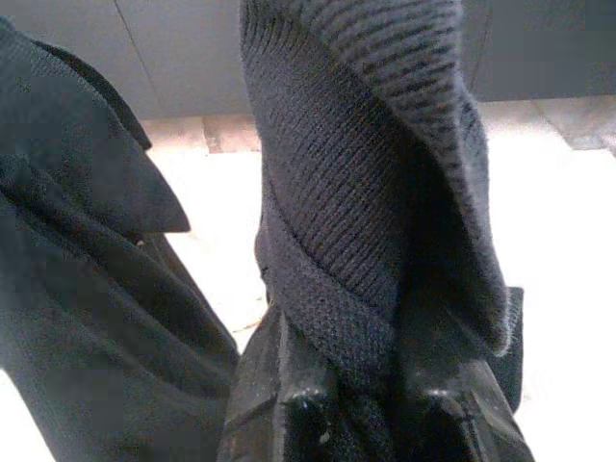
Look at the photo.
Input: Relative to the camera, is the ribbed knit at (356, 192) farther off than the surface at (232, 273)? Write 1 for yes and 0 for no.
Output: 0
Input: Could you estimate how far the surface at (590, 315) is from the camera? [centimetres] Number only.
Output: 78.3
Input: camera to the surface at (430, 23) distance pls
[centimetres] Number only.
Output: 5.3
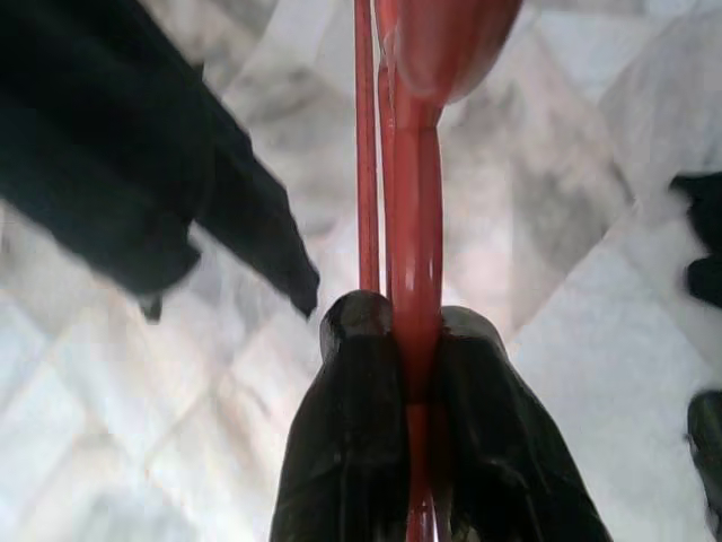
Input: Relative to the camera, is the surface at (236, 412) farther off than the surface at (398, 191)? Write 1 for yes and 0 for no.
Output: 1
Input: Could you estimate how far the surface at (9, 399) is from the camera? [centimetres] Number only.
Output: 77.5
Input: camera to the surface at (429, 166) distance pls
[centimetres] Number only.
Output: 7.3
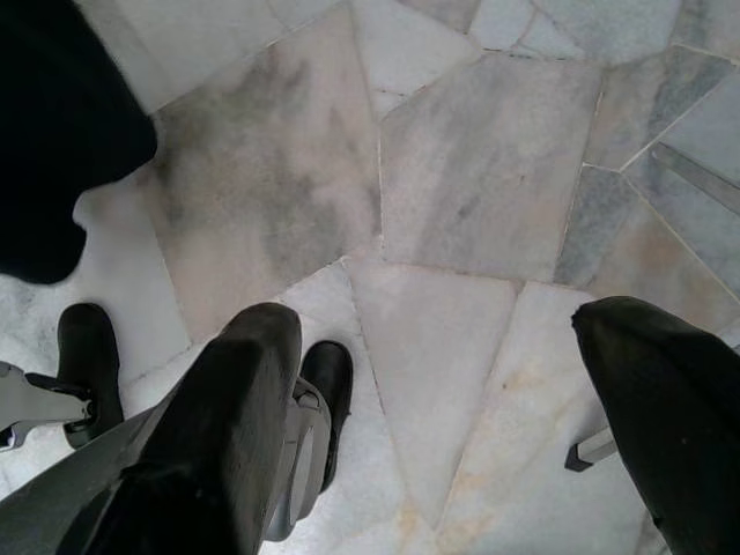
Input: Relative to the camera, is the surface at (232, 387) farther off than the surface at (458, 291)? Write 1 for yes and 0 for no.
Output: 0
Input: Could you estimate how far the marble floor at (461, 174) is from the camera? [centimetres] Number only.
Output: 61.0
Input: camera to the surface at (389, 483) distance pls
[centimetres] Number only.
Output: 61.6
